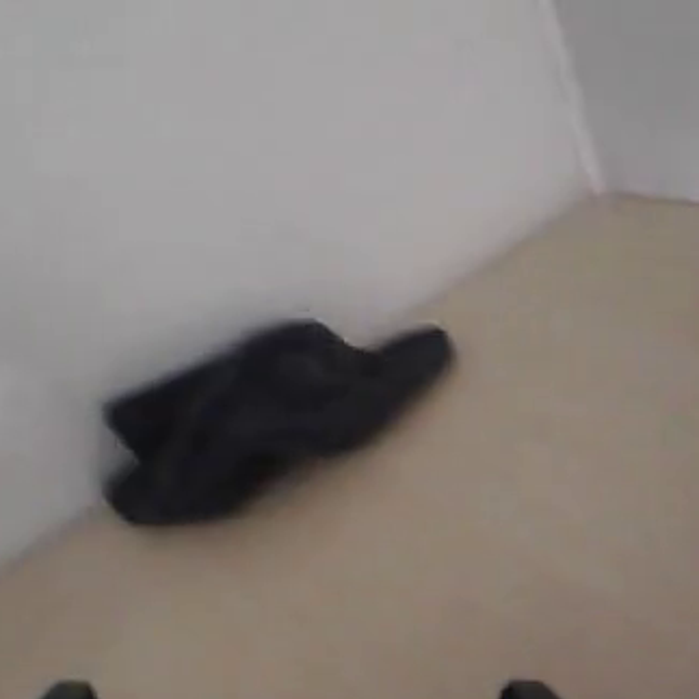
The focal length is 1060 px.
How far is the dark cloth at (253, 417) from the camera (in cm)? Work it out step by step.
Real span ≈ 22.2 cm
Edge pixels: (102, 489), (441, 329)
Span in pixels = √((441 − 102)² + (489 − 329)²) = 375 px
Distance = focal length × real span ÷ span in pixels = 1060 × 22.2 ÷ 375 = 62.8 cm
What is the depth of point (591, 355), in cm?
55.4
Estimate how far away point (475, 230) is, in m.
0.690
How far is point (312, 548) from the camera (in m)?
0.518
